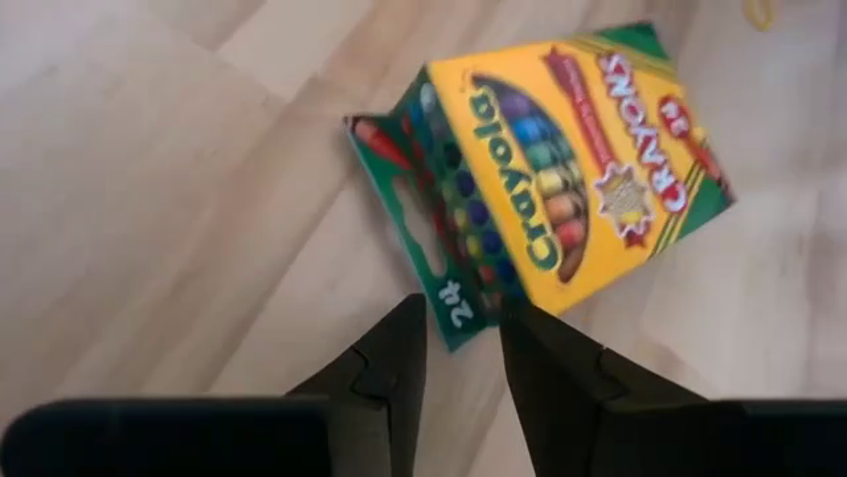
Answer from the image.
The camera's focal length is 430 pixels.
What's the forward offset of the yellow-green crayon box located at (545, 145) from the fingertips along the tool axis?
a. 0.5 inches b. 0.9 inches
b.
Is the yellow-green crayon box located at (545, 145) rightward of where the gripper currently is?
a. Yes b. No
a.
